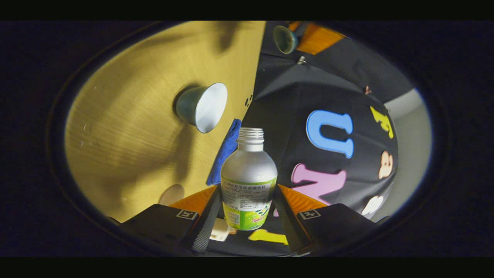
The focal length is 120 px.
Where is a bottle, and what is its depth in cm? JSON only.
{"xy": [249, 172], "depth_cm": 10.9}
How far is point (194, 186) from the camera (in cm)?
30.9
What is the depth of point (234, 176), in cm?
11.1
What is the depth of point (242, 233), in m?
0.423
